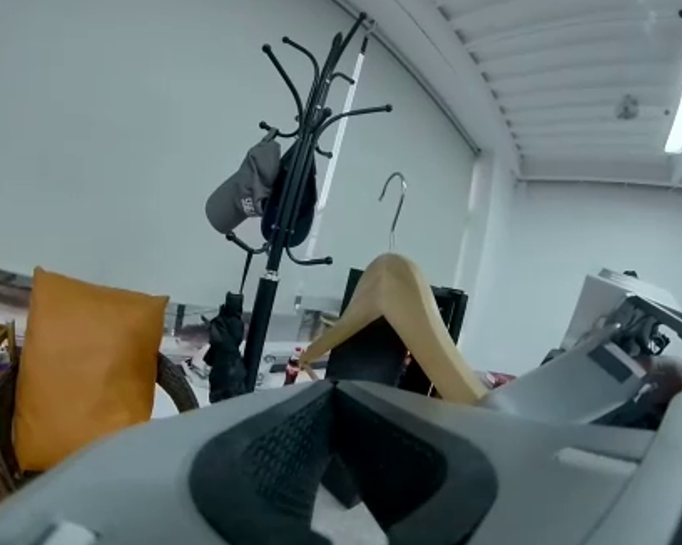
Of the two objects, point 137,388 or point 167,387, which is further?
point 167,387

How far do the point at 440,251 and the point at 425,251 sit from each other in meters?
0.27

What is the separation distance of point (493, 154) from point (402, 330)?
118.80 inches

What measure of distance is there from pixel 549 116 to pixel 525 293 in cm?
201.7

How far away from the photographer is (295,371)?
1133mm

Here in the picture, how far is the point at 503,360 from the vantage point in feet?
8.97

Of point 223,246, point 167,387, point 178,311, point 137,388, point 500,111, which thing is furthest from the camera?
point 500,111

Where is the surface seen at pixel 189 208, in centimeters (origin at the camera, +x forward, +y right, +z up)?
(85.3, -57.6, 24.2)

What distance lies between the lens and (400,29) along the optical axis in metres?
1.26

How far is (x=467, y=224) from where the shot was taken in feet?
8.00

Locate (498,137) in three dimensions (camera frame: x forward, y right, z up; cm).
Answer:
(223.6, 169.1, 141.1)

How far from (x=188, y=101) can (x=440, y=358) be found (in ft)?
3.72

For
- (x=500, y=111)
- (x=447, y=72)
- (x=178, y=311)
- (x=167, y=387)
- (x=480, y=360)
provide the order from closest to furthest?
(x=167, y=387)
(x=178, y=311)
(x=447, y=72)
(x=500, y=111)
(x=480, y=360)

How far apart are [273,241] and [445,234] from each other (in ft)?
6.34

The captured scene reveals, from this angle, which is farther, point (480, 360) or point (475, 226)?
point (480, 360)

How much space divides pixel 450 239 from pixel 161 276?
223.4 cm

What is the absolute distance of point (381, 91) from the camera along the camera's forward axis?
1401mm

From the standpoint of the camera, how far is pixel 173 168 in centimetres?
78.2

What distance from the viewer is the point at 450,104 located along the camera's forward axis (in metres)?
1.88

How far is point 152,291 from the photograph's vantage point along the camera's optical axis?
0.81 m

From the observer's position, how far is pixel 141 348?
56.7cm

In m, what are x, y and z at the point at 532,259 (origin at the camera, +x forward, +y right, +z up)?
(2.730, 2.384, 0.134)
